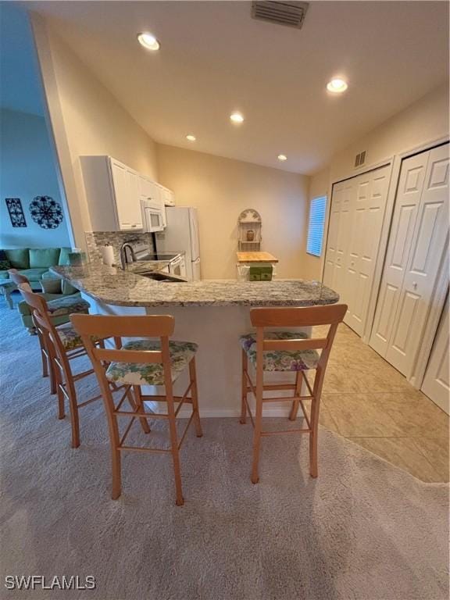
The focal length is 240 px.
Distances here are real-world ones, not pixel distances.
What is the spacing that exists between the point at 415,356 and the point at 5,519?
10.4 feet

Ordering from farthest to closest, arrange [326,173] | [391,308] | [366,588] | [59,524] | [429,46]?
[326,173]
[391,308]
[429,46]
[59,524]
[366,588]

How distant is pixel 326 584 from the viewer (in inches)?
41.1

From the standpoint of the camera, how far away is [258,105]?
102 inches

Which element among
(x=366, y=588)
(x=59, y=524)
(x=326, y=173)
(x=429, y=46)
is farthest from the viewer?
(x=326, y=173)

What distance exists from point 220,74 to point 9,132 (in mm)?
5209

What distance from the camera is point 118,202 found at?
103 inches

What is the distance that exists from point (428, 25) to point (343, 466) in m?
2.71

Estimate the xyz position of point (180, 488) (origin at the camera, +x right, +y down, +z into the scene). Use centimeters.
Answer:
(-25, 104, 131)

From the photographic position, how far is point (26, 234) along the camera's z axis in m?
5.23

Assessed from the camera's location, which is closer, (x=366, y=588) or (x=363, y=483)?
(x=366, y=588)

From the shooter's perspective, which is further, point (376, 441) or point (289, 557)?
point (376, 441)

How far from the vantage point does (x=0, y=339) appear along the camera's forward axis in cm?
311

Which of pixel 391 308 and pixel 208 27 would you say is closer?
pixel 208 27

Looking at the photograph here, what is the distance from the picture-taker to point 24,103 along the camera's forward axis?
13.9 ft

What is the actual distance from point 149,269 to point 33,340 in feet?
5.88

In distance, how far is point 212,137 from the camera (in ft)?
13.3

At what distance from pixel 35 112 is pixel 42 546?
668cm

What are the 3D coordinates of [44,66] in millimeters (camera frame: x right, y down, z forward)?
(-1511, -1948, 1979)

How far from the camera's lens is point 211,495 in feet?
4.49

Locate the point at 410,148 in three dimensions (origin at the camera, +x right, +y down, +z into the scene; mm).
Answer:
(1745, -1429, 2229)

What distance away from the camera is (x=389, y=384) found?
228cm

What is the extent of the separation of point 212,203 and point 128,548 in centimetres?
546
